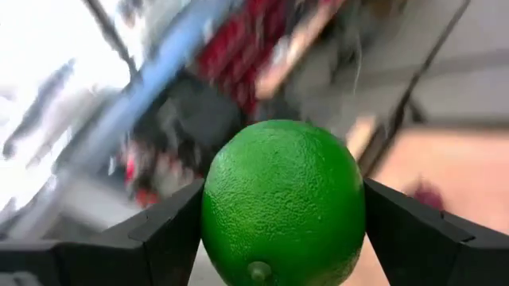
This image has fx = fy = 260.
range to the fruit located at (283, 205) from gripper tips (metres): 0.032
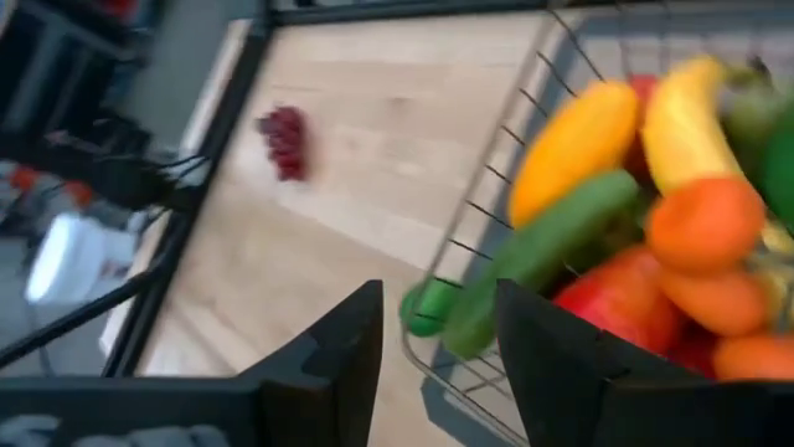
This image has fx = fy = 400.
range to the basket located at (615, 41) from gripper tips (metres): 0.368
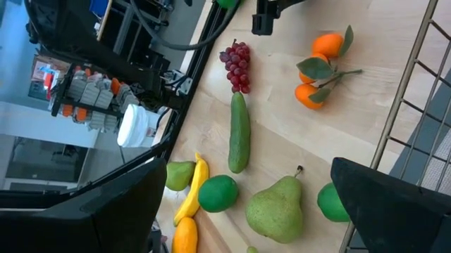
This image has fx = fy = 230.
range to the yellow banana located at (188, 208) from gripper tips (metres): 0.447
